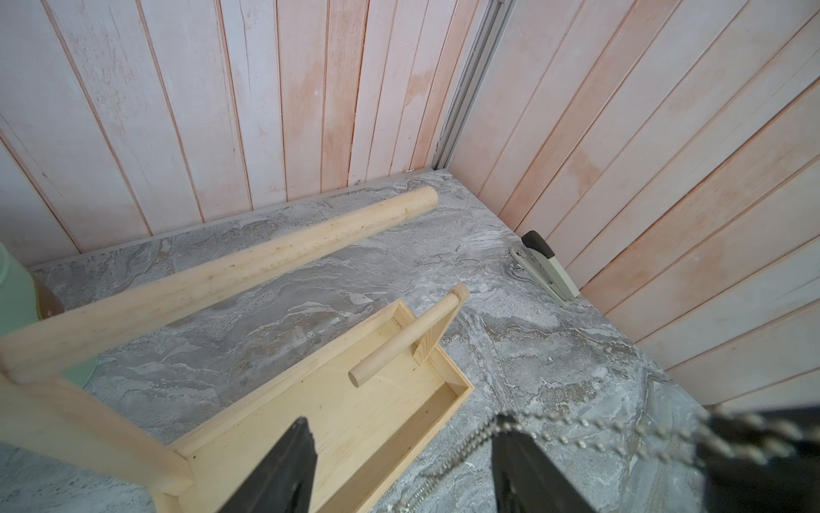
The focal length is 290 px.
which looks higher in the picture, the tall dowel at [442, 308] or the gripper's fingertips The tall dowel at [442, 308] is higher in the picture.
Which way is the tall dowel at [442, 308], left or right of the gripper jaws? Should be right.
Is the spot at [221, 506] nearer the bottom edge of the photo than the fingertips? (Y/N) Y.
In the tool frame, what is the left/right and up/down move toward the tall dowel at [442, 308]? Move the gripper 0.039 m to the right and 0.077 m down.
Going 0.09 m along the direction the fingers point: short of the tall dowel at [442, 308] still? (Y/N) Y
